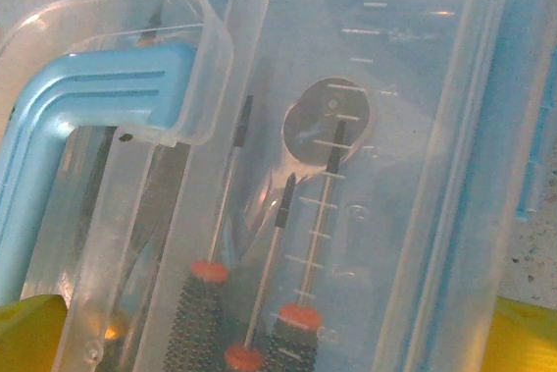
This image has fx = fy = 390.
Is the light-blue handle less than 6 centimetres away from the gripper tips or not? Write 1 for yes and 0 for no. 0
